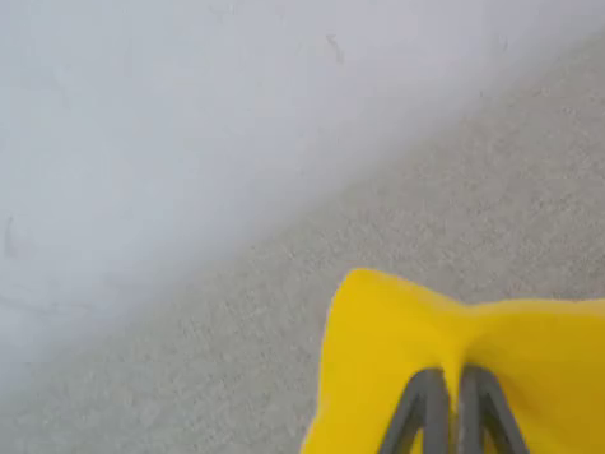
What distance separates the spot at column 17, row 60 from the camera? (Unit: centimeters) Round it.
around 37 centimeters

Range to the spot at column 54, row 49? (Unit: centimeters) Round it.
around 37 centimeters

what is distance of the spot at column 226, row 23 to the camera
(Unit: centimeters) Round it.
around 38 centimeters

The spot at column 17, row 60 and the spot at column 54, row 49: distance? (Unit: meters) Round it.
around 0.02 meters

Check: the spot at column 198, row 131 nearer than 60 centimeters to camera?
yes

